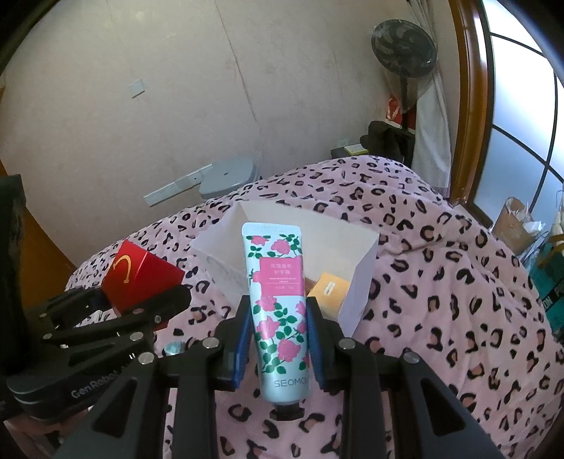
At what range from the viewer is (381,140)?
998 mm

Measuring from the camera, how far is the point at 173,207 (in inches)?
51.05

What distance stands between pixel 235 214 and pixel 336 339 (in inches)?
9.71

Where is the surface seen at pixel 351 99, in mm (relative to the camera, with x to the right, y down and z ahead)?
(440, -862, 1026)

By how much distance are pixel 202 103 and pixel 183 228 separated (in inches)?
30.25

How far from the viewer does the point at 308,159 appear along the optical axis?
127.9cm

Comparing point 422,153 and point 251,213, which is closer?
point 251,213

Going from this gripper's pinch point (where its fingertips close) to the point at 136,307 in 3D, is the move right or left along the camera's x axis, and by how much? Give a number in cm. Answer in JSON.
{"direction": "left", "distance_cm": 8.1}

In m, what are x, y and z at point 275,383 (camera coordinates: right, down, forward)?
(-0.001, 0.066, 0.088)

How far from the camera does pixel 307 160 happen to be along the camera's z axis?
4.201ft

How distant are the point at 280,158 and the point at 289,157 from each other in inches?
2.09

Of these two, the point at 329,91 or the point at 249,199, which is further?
the point at 329,91

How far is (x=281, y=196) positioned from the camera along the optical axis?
57.3 cm

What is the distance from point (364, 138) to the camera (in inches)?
45.44

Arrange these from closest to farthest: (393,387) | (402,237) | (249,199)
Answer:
(393,387), (402,237), (249,199)

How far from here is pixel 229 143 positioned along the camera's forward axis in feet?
3.63

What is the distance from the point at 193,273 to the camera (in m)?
0.46

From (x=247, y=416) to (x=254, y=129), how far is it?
1.23 meters

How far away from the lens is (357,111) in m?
1.09

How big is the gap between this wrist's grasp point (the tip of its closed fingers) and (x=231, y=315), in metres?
0.26

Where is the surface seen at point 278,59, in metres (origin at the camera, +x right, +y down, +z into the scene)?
(0.003, -0.947, 0.817)

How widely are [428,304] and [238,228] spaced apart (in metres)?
0.32

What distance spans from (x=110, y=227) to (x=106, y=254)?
33.51 inches

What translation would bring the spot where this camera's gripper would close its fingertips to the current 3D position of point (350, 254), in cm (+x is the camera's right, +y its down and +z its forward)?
(7.6, -2.6, 9.1)

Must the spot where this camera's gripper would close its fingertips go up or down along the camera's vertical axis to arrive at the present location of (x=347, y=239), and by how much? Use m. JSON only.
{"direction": "up", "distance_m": 0.041}

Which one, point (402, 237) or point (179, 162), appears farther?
point (179, 162)

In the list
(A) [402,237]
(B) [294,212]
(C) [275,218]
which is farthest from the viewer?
(A) [402,237]
